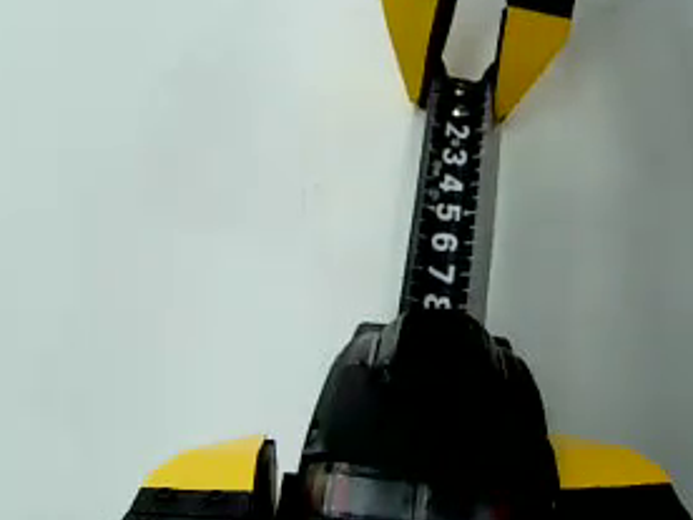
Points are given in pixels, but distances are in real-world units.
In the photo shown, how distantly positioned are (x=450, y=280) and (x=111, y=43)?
0.644 ft

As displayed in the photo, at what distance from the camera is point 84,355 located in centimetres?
18.3

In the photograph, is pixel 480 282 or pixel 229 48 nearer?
pixel 480 282

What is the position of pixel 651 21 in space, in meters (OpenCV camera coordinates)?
(0.137, -0.106, 0.195)

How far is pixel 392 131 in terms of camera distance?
0.634 ft

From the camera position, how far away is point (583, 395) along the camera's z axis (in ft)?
0.510

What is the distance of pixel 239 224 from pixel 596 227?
0.127 meters

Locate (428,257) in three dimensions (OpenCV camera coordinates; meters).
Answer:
(0.026, -0.001, 0.170)

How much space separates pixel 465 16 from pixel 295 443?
0.181 meters

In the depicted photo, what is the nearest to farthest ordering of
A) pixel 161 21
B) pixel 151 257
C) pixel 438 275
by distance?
pixel 438 275
pixel 151 257
pixel 161 21

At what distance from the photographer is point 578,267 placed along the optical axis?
16.8 centimetres

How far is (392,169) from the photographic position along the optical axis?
188mm

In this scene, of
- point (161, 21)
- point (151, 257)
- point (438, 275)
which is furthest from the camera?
point (161, 21)

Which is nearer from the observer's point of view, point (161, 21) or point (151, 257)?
point (151, 257)

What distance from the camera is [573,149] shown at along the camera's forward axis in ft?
0.595

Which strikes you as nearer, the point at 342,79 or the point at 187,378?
the point at 187,378

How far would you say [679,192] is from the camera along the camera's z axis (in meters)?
0.170

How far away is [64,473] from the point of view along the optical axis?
0.556 feet

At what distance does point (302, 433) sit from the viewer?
0.541 ft

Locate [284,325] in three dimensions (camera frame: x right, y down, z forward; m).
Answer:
(-0.021, 0.022, 0.177)

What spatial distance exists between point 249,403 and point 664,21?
23.6cm

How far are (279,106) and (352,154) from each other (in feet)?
0.123

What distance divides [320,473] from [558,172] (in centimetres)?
14.1
